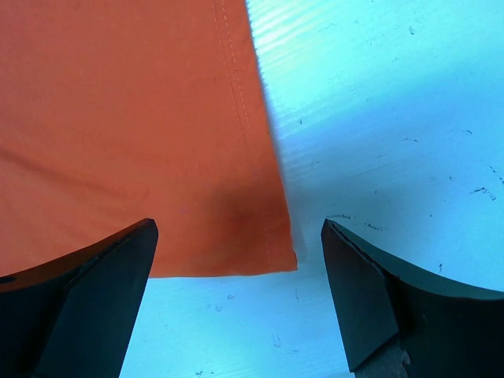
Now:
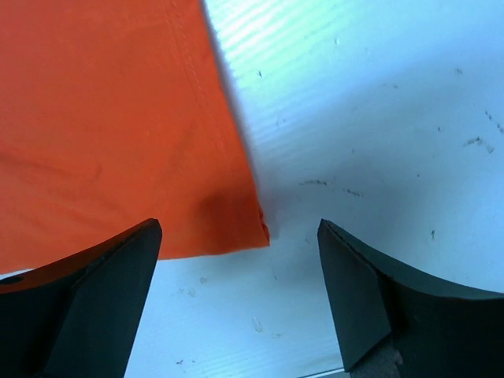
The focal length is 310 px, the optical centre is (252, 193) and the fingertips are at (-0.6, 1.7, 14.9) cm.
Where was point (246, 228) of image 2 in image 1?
[276, 251]
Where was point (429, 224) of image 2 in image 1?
[438, 258]
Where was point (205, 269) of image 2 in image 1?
[234, 288]
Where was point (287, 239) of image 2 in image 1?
[313, 265]
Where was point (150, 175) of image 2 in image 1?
[193, 200]
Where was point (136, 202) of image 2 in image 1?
[177, 223]
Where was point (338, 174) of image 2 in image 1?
[361, 210]
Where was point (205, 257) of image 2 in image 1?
[236, 277]
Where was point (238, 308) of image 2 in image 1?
[260, 324]
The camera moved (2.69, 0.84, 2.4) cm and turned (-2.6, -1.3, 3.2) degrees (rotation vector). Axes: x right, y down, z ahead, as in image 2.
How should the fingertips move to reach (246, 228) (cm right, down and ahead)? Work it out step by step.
Same point in image 1: (276, 251)
Lens distortion: small
With the camera's turn undone = (276, 251) rotated by (2.6, 1.3, -3.2) degrees = (286, 235)
Parallax in x = 286 - 246 = 40 px
Pixels from centre = 286 - 252 = 34 px
Depth = (focal length * move right - pixels from centre * move ahead) / parallax = (310 * 2.69 - 34 * 2.4) / 40 = (833.9 - 81.6) / 40 = 752.3 / 40 = 18.8 cm
Right of the camera = (x - centre x) * depth / focal length = (246 - 252) * 18.8 / 310 = -0.4 cm
Down from the camera = (y - centre y) * depth / focal length = (228 - 193) * 18.8 / 310 = 2.1 cm
From the fingertips = (right, down, depth) - fingertips = (-0.4, 2.1, 18.8) - (-0.6, 1.7, 14.9) = (0.2, 0.4, 3.9) cm
Between the fingers? no
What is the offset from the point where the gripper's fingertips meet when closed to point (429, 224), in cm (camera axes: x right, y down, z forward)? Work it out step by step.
Same point in image 1: (438, 258)
Lens distortion: small
With the camera's turn undone = (438, 258) rotated by (2.6, 1.3, -3.2) degrees = (449, 234)
Parallax in x = 449 - 429 = 20 px
Pixels from centre = 449 - 252 = 197 px
Depth = (focal length * move right - pixels from centre * move ahead) / parallax = (310 * 2.69 - 197 * 2.4) / 20 = (833.9 - 472.8) / 20 = 361.1 / 20 = 18.1 cm
Right of the camera ~ 10.5 cm
Down from the camera ~ 1.8 cm
From the fingertips = (right, down, depth) - fingertips = (10.5, 1.8, 18.1) - (-0.6, 1.7, 14.9) = (11.1, 0.1, 3.2) cm
Between the fingers? no
